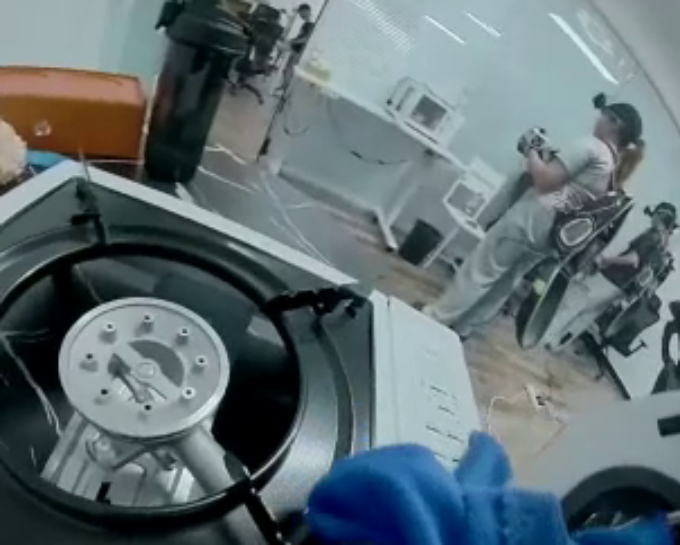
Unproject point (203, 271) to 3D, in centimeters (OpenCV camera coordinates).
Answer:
(-7.0, -0.3, 17.1)

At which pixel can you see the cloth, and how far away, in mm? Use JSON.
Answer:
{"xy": [467, 516], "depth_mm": 73}

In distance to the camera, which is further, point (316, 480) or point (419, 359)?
point (419, 359)

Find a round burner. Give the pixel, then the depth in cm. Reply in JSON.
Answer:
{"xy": [140, 365], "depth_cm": 12.1}

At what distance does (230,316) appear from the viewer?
0.522 ft

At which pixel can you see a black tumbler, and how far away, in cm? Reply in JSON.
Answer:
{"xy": [183, 73], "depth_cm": 34.1}

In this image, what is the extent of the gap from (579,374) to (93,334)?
3.831m

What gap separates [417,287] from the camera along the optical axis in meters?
2.463

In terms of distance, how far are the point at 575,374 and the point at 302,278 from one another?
141.21 inches

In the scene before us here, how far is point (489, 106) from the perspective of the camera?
2.607 metres

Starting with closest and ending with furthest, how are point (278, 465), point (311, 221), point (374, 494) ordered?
point (374, 494)
point (278, 465)
point (311, 221)

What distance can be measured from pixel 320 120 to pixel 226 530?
8.462 ft

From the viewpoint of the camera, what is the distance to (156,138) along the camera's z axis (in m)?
0.378

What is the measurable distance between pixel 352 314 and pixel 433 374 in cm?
6.4

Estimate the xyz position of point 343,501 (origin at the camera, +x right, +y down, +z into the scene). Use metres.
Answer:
(0.002, 0.067, 0.085)

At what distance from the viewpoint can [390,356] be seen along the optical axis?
0.645 ft

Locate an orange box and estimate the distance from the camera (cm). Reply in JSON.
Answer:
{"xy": [50, 106], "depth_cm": 31.9}

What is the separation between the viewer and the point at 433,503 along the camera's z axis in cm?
7.7

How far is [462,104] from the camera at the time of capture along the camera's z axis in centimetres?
258.9

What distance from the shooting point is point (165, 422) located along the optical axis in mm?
103

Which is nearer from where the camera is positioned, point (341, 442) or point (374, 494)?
point (374, 494)
